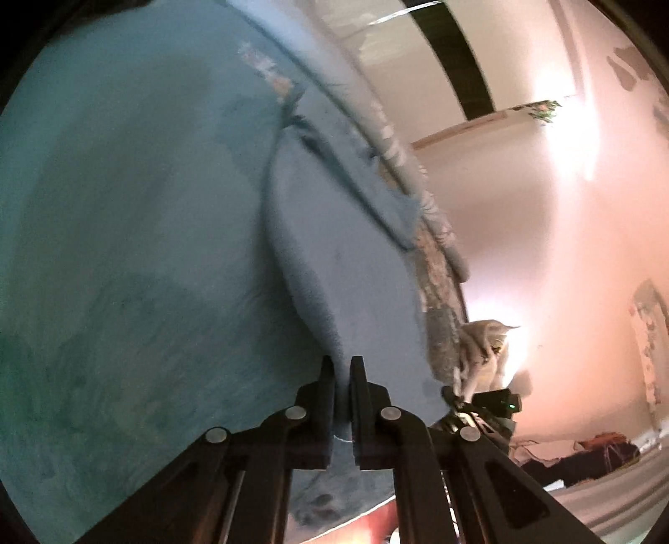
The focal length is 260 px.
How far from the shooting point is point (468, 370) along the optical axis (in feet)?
2.07

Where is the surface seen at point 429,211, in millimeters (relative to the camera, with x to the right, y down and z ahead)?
(306, -280, 795)

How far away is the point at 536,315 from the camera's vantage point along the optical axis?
171.8 centimetres

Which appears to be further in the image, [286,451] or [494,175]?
[494,175]

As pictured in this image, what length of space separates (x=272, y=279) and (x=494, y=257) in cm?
251.5

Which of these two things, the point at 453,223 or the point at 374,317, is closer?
the point at 374,317

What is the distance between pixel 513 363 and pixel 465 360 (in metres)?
0.30

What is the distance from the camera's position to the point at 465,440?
6.0 centimetres

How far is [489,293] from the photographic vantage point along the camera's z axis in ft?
6.73

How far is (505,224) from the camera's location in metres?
2.15

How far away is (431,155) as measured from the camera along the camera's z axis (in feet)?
9.98

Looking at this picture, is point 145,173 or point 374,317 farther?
point 374,317

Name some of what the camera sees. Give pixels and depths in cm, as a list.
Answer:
- teal cover (125, 250): 8.9 cm
- light blue garment (334, 250): 21.0 cm

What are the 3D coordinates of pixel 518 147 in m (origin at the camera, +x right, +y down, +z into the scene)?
(2.286, -1.868, 2.260)

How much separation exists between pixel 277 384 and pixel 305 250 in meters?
0.09

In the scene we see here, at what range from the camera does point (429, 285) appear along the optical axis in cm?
58.0

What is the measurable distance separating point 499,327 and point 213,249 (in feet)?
2.63

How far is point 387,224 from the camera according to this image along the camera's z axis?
0.35 metres
